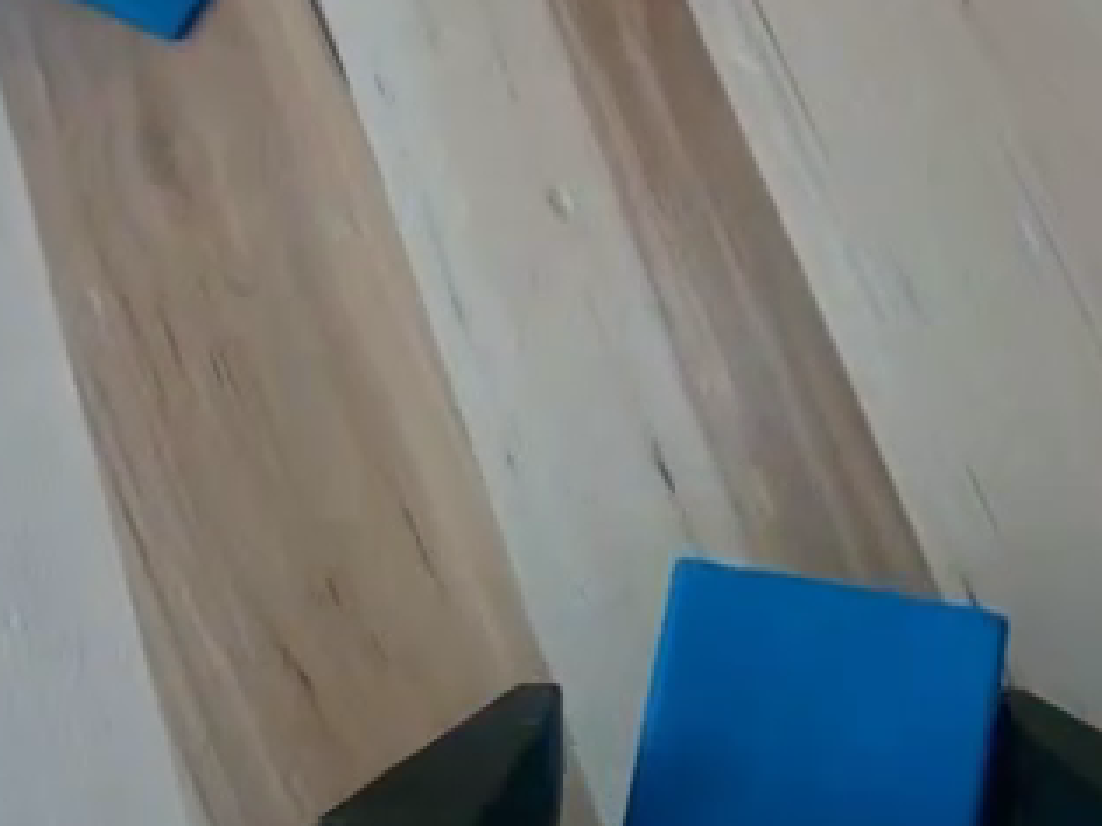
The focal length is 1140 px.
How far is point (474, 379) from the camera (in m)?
0.139
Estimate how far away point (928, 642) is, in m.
0.101
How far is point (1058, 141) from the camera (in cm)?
13.9
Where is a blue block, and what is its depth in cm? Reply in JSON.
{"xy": [827, 680], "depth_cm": 10.1}
